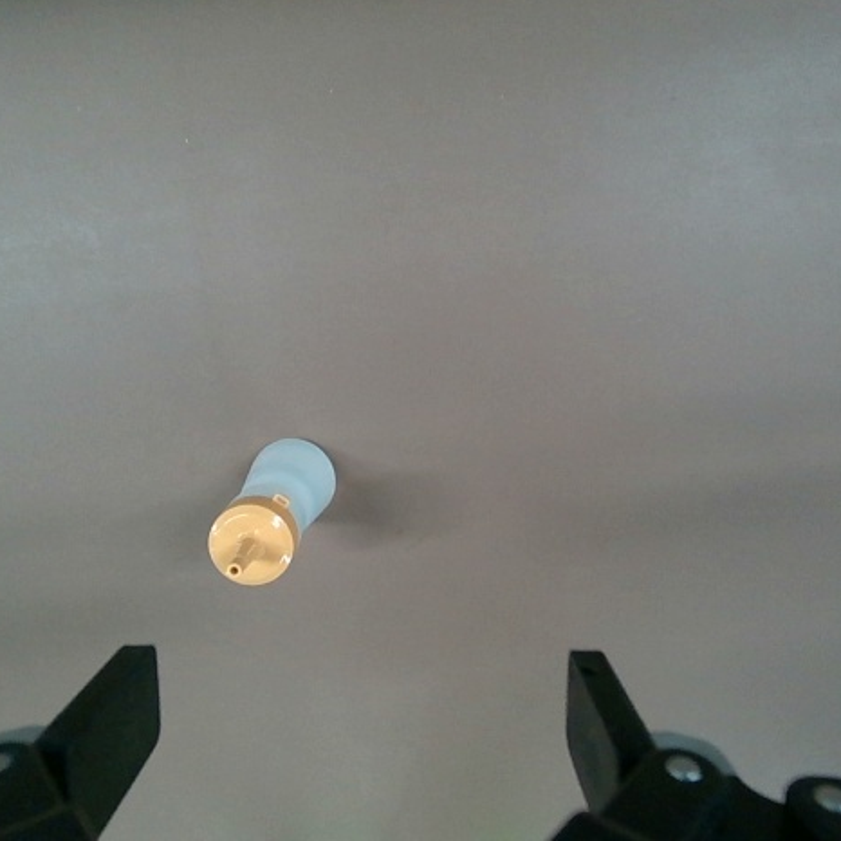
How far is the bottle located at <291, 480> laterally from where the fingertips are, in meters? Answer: 0.072 m left
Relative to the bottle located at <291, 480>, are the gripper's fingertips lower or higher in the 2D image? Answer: lower
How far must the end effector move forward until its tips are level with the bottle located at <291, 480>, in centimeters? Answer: 32.4 cm
